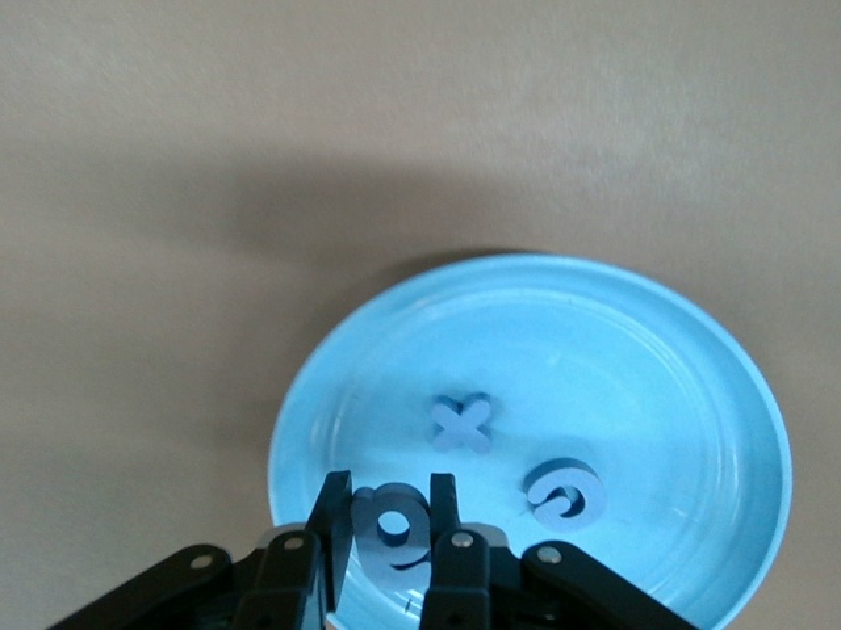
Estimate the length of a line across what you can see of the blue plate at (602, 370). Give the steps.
True span ≈ 18.0 cm
Opposite edges: (308, 361), (791, 480)
Span in pixels = √((791 − 308)² + (480 − 361)²) = 497 px
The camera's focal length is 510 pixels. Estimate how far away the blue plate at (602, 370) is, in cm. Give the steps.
Depth = focal length × true span ÷ span in pixels = 510 × 18.0 ÷ 497 = 18.5 cm
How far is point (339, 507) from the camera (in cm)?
13.8
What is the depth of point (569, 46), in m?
0.173
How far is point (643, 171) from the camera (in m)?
0.182
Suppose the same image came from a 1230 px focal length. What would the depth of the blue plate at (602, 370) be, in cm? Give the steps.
Depth = focal length × true span ÷ span in pixels = 1230 × 18.0 ÷ 497 = 44.5 cm
